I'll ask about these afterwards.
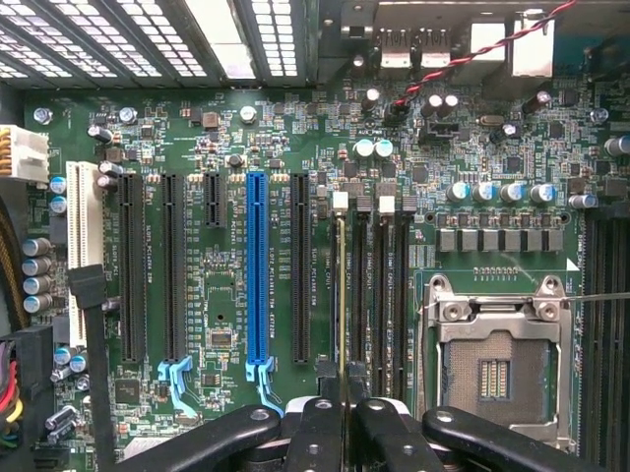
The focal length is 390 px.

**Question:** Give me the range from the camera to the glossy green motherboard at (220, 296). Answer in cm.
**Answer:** In camera coordinates, the glossy green motherboard at (220, 296) has a depth of 19.2 cm.

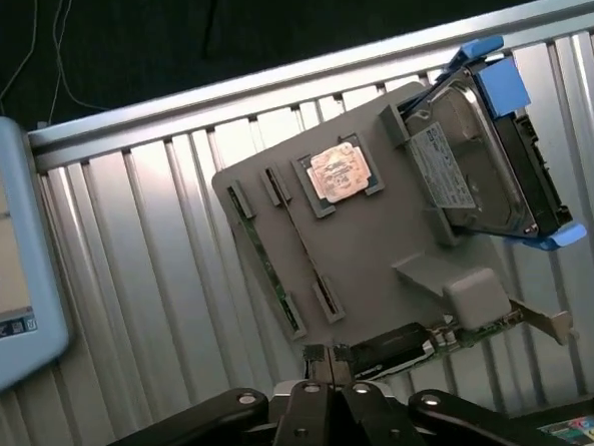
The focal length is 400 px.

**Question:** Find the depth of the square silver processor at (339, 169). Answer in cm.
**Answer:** From where the picture was taken, the square silver processor at (339, 169) is about 33.7 cm away.

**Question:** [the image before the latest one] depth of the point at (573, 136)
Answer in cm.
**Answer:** The point at (573, 136) sits 18.9 cm from the camera.

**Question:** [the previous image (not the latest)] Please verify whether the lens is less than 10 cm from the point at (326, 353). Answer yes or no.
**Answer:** No

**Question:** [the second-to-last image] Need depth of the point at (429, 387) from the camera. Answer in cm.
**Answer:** From the look of it, the point at (429, 387) is 19.1 cm from the camera.

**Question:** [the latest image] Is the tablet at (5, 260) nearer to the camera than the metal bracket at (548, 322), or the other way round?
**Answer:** Of the tablet at (5, 260) and the metal bracket at (548, 322), the one nearer the lens is the metal bracket.

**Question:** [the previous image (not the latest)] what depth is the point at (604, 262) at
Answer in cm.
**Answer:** Relative to the camera, the point at (604, 262) sits at a depth of 18.9 cm.

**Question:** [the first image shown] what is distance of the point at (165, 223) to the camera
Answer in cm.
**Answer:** The point at (165, 223) appears at a camera distance of 18.5 cm.

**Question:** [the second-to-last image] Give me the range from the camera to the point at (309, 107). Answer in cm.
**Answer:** Measured from the camera, the point at (309, 107) is 18.9 cm away.

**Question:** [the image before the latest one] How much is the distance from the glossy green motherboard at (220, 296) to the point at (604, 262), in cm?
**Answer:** The real-world distance between the glossy green motherboard at (220, 296) and the point at (604, 262) is approximately 19.0 cm.

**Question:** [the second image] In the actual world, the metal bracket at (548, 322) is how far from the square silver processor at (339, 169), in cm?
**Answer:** Measured in 3D, the distance from the metal bracket at (548, 322) to the square silver processor at (339, 169) is 18.7 cm.

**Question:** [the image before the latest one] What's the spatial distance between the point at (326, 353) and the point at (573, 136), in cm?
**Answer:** The distance separating the point at (326, 353) and the point at (573, 136) is roughly 16.3 cm.

